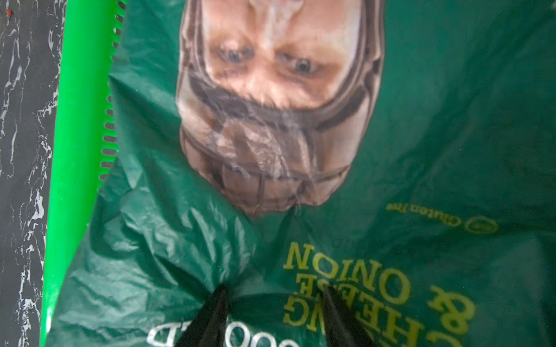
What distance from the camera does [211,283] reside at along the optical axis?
91 mm

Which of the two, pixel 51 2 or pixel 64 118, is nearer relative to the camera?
pixel 64 118

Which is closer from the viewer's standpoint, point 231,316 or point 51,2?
point 231,316

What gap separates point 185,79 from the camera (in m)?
0.092

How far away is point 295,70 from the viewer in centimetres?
8.7

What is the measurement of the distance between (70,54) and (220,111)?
0.097 metres

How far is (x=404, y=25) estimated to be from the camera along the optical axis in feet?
0.284

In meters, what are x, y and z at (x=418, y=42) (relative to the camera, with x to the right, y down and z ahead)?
(0.057, -0.050, 0.087)

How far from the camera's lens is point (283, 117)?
9.0 cm

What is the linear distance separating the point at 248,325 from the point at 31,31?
0.492m

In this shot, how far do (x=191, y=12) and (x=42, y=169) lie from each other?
374mm

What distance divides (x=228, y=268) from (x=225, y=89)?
2.86 inches

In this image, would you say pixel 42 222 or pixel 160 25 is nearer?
pixel 160 25

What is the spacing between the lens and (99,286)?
0.090 meters

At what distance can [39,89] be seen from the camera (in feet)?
0.993

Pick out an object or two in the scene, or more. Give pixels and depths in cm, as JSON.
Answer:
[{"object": "dark green bag", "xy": [437, 118], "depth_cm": 8.9}]

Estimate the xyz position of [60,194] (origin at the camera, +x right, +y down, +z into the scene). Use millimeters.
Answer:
(-124, 11, 116)

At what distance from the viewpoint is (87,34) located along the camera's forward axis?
0.114 m
